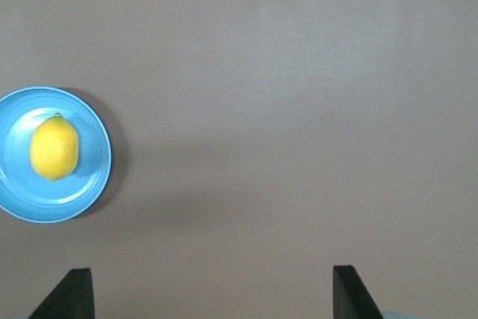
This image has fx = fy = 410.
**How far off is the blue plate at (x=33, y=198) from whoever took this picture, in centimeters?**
60.3 centimeters.

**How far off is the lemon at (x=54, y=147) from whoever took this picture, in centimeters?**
54.5 centimeters.

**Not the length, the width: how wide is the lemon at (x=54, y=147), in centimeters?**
6.0 centimeters.

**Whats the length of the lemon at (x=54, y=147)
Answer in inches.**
3.5 inches.

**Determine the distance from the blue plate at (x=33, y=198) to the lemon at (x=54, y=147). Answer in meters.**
0.114 meters.

